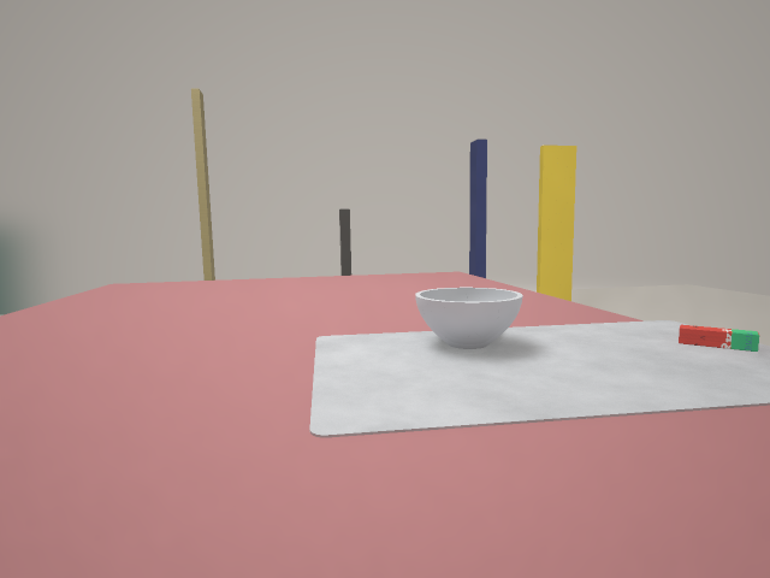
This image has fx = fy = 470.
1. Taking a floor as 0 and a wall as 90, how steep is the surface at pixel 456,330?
54°
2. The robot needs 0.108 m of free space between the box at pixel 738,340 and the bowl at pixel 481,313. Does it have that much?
yes
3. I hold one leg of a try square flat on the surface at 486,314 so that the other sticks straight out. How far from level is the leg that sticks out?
17°
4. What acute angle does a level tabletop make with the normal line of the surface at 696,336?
0°
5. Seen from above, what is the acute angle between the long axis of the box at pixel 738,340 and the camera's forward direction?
55°
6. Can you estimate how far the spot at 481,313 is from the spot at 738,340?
0.245 m
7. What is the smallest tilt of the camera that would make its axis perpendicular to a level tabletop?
83°
